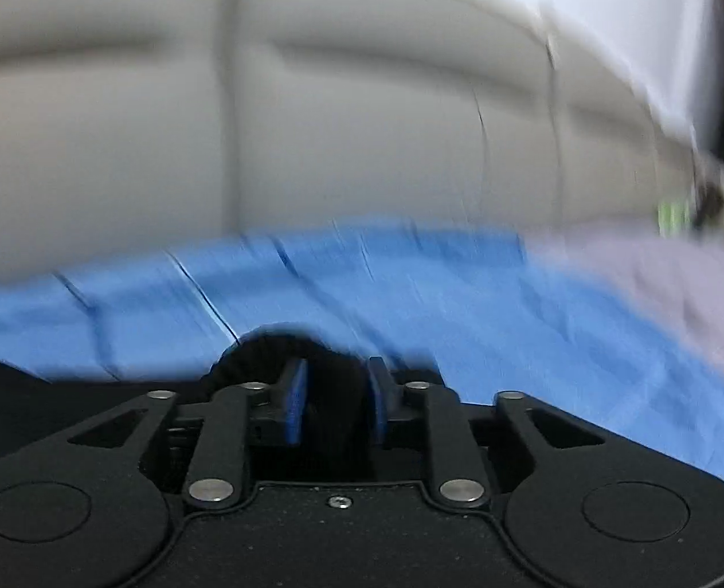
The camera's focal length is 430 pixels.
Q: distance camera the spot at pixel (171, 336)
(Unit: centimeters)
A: 32.4 cm
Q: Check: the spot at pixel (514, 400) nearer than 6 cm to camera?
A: no
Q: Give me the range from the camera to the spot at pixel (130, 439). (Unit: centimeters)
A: 7.0 cm
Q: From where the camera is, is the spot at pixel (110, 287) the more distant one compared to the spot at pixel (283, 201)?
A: no
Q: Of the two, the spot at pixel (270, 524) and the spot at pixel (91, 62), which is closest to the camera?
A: the spot at pixel (270, 524)
